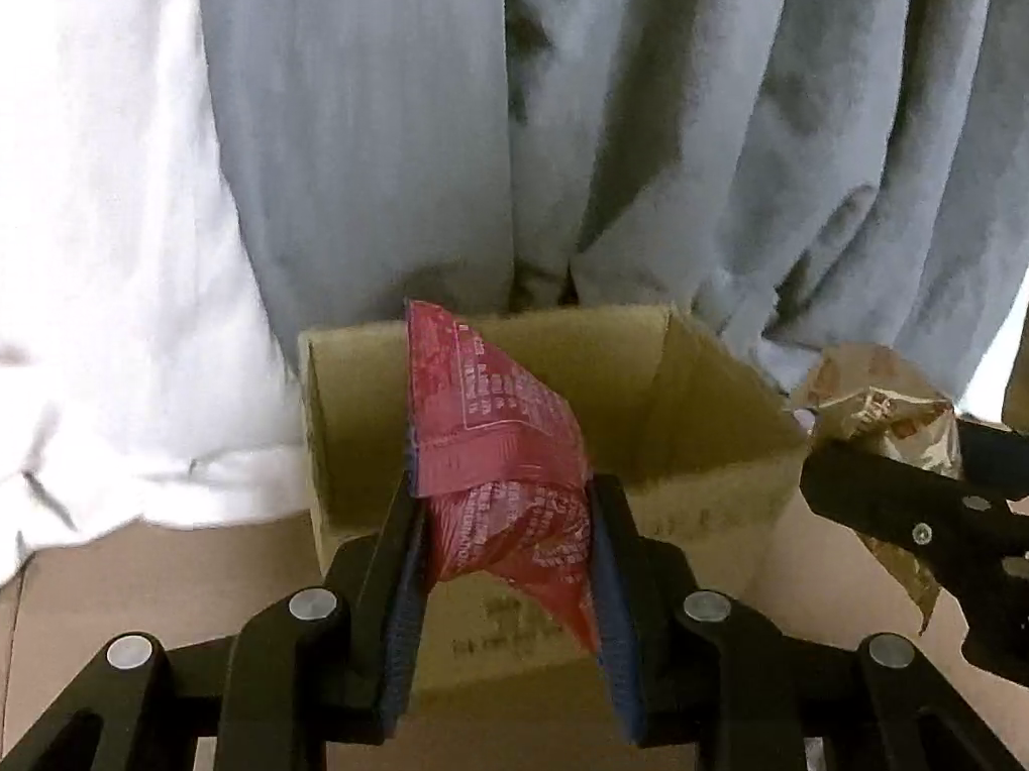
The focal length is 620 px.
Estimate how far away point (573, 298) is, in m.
0.431
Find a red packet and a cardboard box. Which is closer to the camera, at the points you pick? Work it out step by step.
Red packet: at (502, 464), depth: about 10.7 cm
Cardboard box: at (704, 441), depth: about 36.5 cm
Compare the depths: 10.7 < 36.5
Closer: red packet
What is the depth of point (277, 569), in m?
0.360
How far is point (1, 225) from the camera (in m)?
0.220
